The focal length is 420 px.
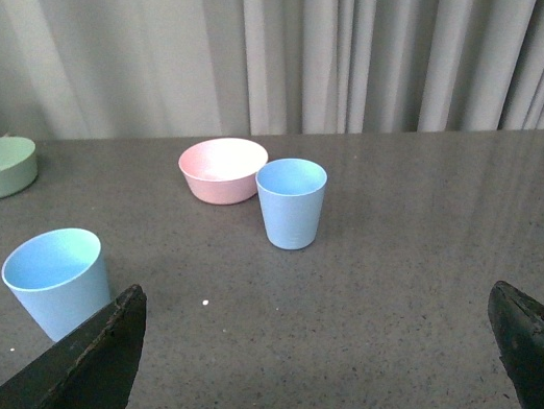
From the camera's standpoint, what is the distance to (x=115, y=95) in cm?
71.9

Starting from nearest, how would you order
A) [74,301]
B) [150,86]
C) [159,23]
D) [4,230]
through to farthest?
[74,301], [4,230], [159,23], [150,86]

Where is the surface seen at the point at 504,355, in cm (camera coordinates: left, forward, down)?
(-5.3, 9.2, 3.4)

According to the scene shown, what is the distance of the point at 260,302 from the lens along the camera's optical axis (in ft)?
1.335

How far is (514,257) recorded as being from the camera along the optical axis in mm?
449

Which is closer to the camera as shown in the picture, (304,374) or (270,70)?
(304,374)

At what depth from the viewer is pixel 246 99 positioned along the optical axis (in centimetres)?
71.4

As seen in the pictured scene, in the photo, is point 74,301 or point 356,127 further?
point 356,127

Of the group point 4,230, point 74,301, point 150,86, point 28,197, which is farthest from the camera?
point 150,86

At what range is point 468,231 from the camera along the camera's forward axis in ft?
1.600

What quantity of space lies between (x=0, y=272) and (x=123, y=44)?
0.395 m

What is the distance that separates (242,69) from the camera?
0.679 m

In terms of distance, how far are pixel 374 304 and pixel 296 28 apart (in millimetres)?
449

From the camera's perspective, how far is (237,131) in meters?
0.744

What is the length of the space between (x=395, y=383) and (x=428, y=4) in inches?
22.34

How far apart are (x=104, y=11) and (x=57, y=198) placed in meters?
0.295

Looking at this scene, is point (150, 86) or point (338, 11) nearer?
point (338, 11)

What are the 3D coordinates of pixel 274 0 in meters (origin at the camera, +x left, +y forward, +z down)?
(-0.004, 0.604, -0.300)

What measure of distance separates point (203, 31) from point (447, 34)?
0.376m

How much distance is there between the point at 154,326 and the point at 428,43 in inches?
23.68

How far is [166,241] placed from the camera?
0.489m

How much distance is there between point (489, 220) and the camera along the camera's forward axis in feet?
1.653

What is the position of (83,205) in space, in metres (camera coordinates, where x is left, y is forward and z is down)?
(0.250, 0.557, 0.001)
